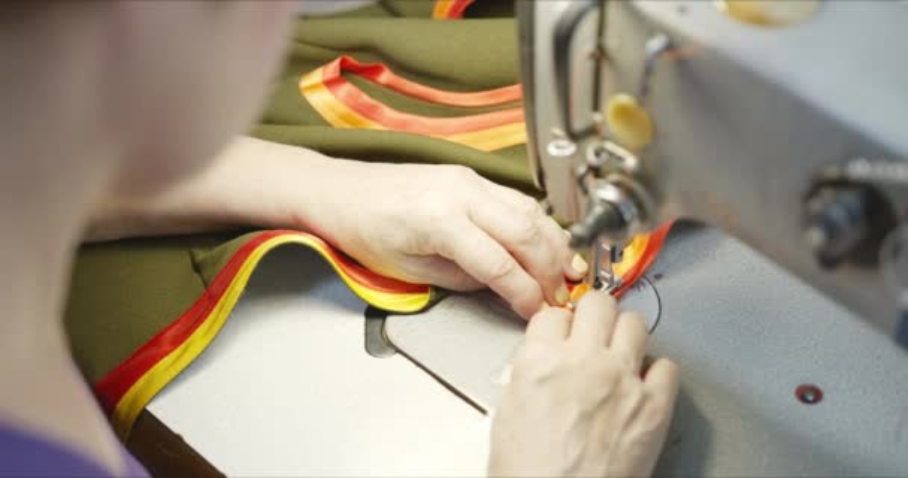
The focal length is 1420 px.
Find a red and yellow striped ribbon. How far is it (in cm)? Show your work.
Pixel: (214, 317)
Edges: (94, 386), (429, 287)
Apparent span = √((429 - 94)² + (386 - 287)²) = 349 px
Physical span ≈ 20.0 cm
Distance = focal length × physical span / apparent span = 1420 × 20.0 / 349 = 81.4 cm
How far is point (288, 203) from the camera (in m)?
0.840
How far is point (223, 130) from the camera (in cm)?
63.5
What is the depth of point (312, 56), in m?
0.987
